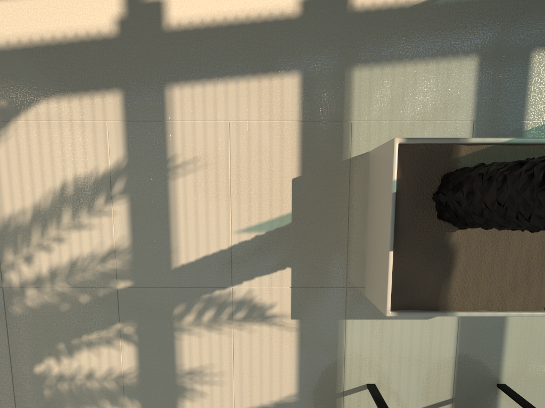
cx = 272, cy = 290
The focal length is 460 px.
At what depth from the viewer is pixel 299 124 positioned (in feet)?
10.2

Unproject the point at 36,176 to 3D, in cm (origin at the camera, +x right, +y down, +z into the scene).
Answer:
(-161, -78, 318)

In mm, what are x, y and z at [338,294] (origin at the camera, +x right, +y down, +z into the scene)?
(472, 28, 3330)

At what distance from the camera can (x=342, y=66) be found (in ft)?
10.0

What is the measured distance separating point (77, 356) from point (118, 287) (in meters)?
0.62

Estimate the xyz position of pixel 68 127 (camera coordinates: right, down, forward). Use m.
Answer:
(-1.37, -1.10, 3.12)

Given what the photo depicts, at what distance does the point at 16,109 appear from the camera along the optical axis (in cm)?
310

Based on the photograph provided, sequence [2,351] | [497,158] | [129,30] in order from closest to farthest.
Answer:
[497,158]
[129,30]
[2,351]

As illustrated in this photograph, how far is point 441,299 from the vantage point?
8.93 feet

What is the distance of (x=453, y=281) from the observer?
2.70 metres

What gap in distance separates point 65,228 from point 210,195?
3.42 feet

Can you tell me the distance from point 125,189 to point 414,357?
239 centimetres

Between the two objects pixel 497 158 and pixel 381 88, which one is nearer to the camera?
pixel 497 158

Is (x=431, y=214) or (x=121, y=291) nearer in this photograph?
(x=431, y=214)

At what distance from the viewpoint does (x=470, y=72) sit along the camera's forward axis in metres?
3.06

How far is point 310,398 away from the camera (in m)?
3.48

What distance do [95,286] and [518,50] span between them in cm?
327

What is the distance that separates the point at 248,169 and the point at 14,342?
212 cm

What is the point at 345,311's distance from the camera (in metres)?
3.35

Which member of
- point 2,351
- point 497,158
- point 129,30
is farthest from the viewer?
point 2,351

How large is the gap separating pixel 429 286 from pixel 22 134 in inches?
111

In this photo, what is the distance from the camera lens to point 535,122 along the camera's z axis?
312 cm

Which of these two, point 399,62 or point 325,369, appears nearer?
point 399,62
